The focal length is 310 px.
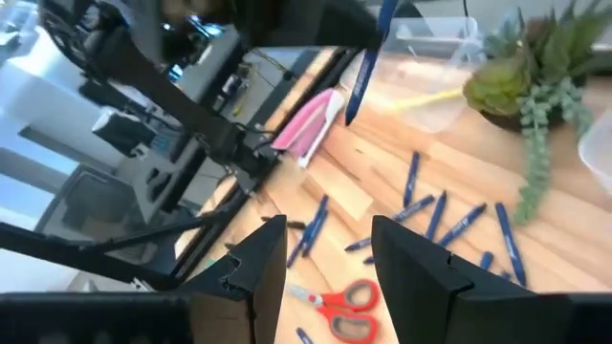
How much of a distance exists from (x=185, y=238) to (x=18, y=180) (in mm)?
4677

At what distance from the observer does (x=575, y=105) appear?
0.919 feet

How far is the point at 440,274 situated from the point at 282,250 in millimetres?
42

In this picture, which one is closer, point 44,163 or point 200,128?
point 200,128

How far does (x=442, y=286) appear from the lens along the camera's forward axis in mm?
63

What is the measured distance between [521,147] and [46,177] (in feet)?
17.66

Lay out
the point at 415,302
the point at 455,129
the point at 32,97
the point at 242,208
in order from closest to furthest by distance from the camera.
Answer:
the point at 415,302, the point at 455,129, the point at 242,208, the point at 32,97

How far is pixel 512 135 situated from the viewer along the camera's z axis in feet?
1.19

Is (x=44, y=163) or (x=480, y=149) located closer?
(x=480, y=149)

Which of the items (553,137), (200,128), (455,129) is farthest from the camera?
(200,128)

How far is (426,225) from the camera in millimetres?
384

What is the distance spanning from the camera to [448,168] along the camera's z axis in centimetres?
40.1

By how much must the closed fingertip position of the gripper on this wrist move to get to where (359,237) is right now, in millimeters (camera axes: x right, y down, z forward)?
(71, 73, 338)

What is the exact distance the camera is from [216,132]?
2.096 ft

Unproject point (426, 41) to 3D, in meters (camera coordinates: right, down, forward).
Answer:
(0.206, -0.222, 0.515)

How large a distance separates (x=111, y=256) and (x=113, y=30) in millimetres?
464

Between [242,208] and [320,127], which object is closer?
[320,127]

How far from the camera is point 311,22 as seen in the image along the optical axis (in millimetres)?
178

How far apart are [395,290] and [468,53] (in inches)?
15.52

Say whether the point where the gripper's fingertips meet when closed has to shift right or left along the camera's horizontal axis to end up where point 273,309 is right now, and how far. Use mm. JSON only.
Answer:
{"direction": "left", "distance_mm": 18}

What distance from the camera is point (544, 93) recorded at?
0.29 m

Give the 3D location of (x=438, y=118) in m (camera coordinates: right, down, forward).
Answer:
(0.199, -0.081, 0.451)

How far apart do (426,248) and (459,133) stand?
390mm

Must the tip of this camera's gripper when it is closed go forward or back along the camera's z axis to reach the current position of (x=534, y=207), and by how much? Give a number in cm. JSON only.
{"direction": "forward", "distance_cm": 19.9}

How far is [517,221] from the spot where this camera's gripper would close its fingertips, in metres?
0.29

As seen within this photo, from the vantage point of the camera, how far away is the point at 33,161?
4.10 m

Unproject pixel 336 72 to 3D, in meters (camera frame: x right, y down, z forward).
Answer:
(0.076, -0.234, 0.708)
